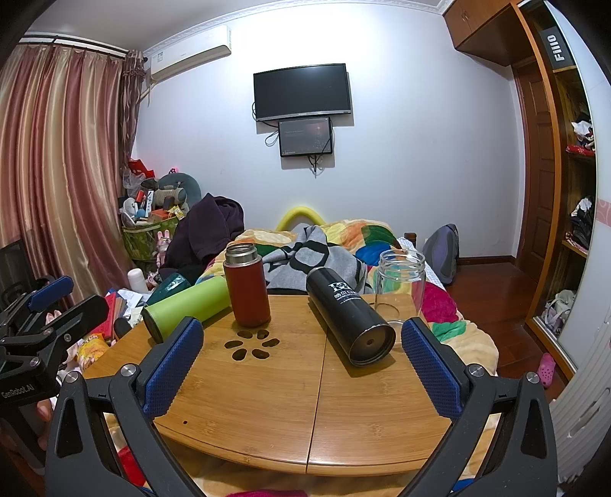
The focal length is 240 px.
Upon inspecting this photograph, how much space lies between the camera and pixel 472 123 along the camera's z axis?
1412 mm

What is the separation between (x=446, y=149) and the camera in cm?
155.6

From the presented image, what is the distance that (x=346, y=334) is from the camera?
26.6cm

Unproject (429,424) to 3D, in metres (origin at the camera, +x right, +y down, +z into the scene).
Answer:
(0.130, 0.171, 0.164)

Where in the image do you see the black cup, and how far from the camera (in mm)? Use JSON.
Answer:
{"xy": [351, 317], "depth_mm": 276}

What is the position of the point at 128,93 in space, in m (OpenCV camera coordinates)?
(-1.689, -1.579, 1.449)

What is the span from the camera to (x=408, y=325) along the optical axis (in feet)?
0.33

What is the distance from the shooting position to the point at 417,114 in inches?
58.82

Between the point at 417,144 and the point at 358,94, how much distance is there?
24.50 inches

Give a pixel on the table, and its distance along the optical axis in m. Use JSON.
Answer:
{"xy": [267, 401], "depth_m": 0.223}

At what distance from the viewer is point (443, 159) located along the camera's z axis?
159.1cm

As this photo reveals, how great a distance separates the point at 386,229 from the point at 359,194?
2.852ft

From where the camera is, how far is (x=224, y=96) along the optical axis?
164.0cm

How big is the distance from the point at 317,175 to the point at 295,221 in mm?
424

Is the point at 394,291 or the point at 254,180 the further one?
the point at 254,180

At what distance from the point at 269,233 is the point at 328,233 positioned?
292 mm

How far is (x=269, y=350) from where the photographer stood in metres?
0.31

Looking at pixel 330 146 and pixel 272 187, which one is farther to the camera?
pixel 272 187

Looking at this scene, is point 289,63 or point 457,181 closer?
point 289,63
